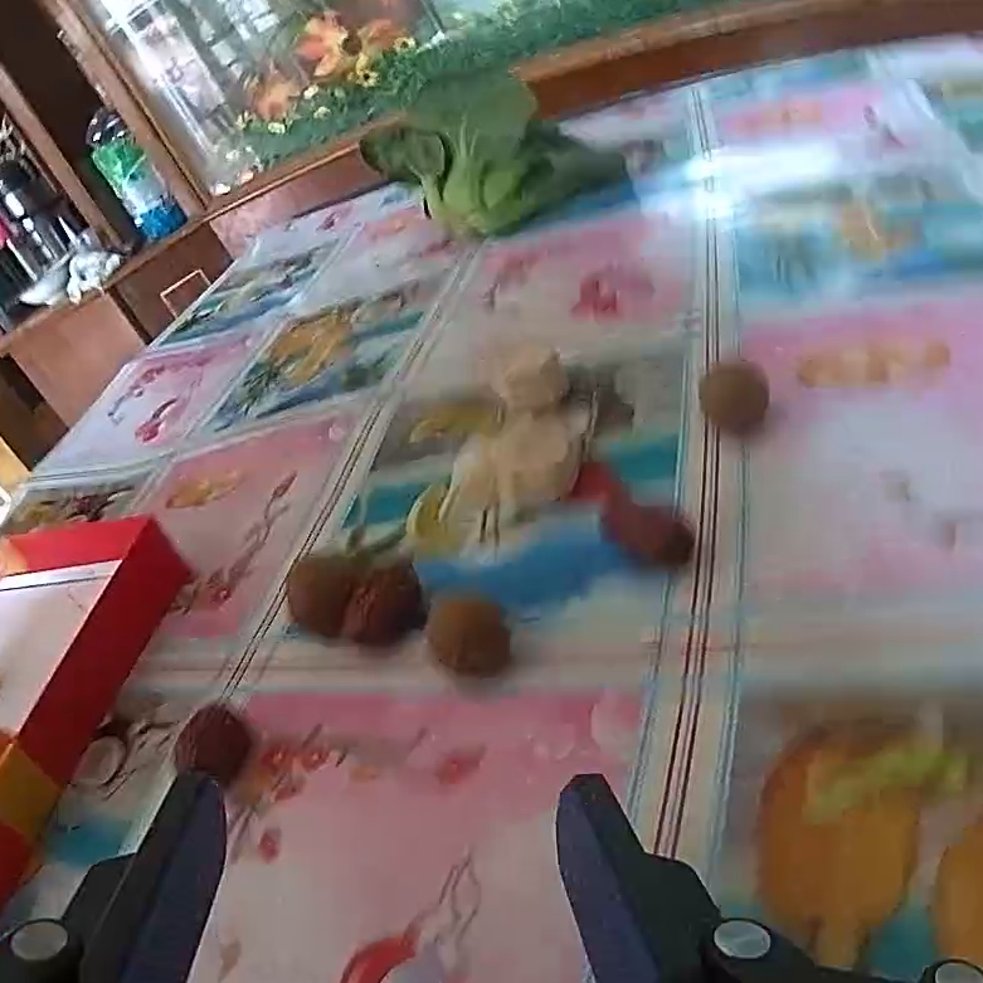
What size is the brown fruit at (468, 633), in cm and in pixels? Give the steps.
Real size ≈ 2.0 cm
Opposite edges: (468, 593), (468, 676)
Size in pixels = 676 - 593 = 83 px
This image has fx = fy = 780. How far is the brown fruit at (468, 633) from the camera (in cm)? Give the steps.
Distance = focal length × real size / size in pixels = 780 × 2.0 / 83 = 18.8 cm
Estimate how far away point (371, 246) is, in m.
0.526
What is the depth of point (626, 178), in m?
0.408
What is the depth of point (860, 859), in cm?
11.7
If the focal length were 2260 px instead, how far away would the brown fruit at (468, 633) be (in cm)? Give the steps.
Distance = focal length × real size / size in pixels = 2260 × 2.0 / 83 = 54.5 cm
